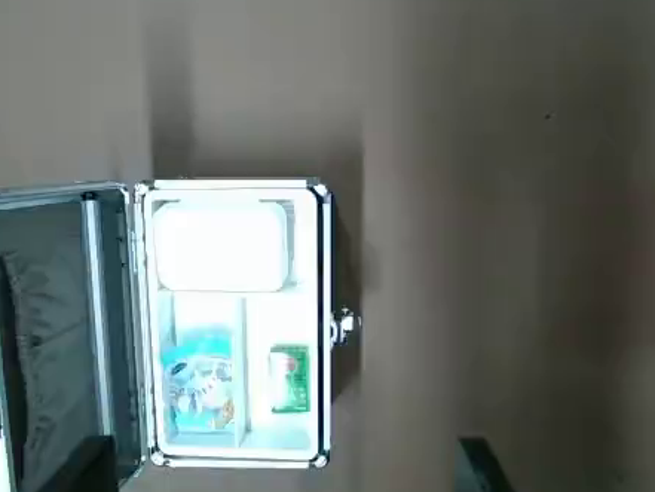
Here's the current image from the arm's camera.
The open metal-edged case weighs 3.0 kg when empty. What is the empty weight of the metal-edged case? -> 3.0 kg
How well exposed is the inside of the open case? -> It is overexposed, with the white areas washed out.
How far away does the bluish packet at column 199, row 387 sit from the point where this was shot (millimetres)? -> 528 millimetres
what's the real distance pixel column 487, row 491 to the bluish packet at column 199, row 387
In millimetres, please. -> 450 millimetres
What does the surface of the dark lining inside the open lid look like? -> Wrinkled and gathered
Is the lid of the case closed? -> No, it's open
